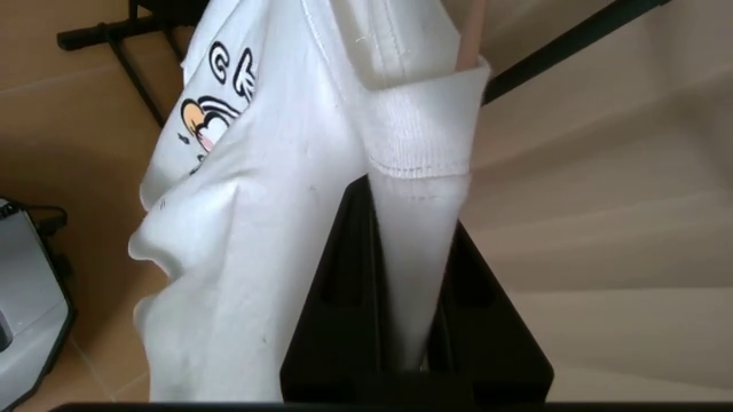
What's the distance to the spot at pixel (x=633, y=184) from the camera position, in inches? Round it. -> 21 inches
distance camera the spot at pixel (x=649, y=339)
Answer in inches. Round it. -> 24 inches
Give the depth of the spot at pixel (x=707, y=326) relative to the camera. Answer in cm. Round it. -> 53 centimetres
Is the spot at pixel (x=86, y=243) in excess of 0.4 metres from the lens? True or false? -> true
